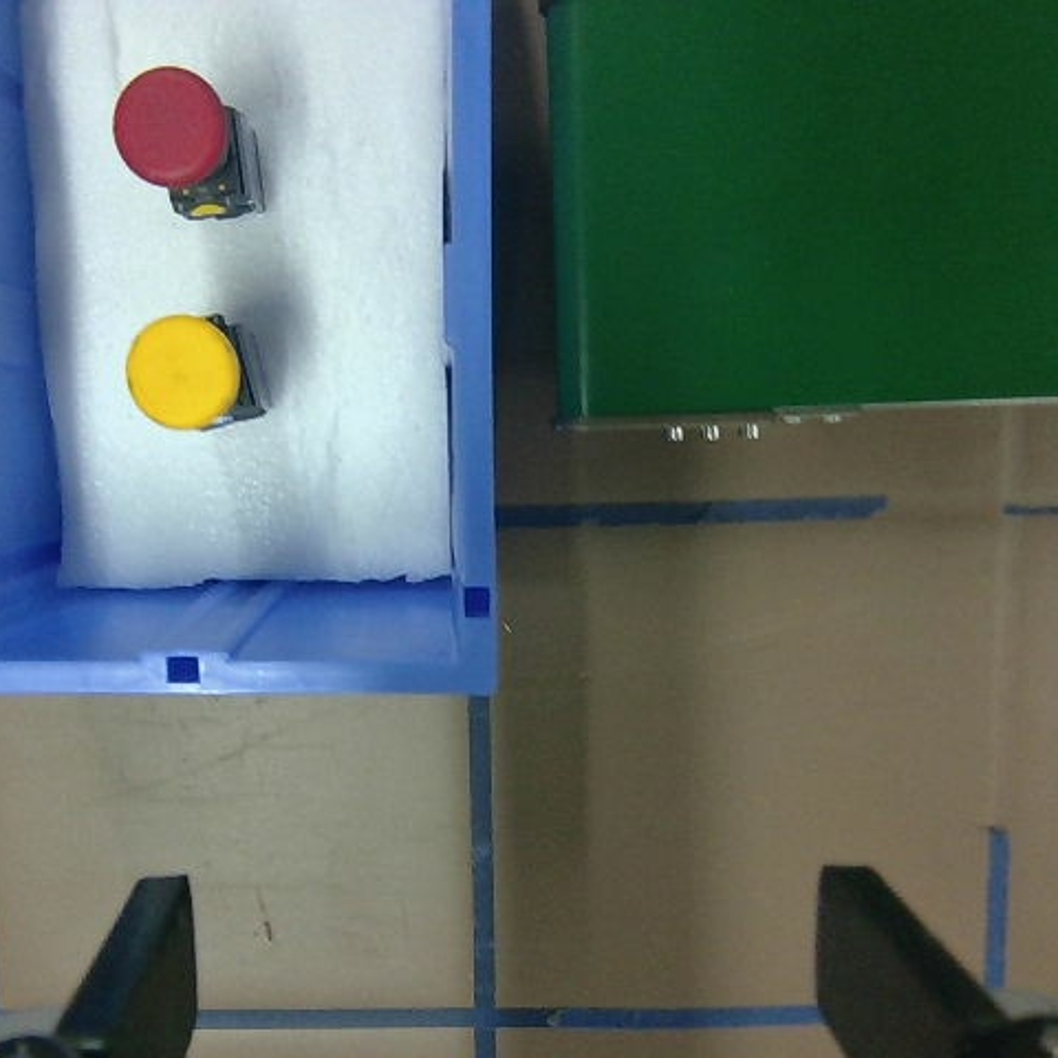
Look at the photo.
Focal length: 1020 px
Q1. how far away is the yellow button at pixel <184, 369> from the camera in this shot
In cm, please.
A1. approx. 34.8 centimetres

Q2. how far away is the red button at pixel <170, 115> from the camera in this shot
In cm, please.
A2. approx. 33.7 centimetres

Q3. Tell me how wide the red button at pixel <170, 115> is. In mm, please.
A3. approx. 36 millimetres

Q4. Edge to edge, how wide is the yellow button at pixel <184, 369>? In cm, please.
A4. approx. 3.7 centimetres

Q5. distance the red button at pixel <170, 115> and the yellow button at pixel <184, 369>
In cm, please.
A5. approx. 8.3 centimetres

